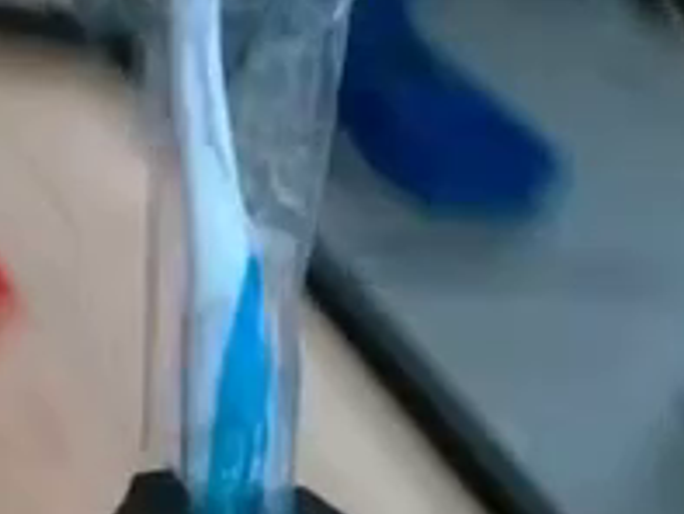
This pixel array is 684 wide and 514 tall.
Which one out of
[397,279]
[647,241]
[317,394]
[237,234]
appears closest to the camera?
[237,234]

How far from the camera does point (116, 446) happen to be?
418mm

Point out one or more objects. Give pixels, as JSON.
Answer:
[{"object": "clear-wrapped blue-and-white toothbrush", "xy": [227, 116]}]

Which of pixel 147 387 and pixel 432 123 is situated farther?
pixel 432 123

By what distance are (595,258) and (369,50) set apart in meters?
0.904

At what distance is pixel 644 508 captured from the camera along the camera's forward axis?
2.409m

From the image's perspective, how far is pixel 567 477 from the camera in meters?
2.369

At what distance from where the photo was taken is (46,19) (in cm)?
69.7

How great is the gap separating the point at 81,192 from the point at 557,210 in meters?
3.234

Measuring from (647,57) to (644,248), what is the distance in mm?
1210

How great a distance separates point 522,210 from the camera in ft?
11.141

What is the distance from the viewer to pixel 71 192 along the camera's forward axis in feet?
1.846

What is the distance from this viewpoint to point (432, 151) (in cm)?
314.7

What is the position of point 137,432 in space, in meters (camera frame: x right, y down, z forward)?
(-0.080, 0.068, 0.430)

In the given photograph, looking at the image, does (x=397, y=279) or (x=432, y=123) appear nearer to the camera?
(x=397, y=279)

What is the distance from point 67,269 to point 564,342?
8.175ft

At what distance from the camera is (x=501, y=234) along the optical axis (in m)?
3.313

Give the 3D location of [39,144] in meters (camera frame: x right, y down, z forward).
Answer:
(-0.162, -0.061, 0.589)
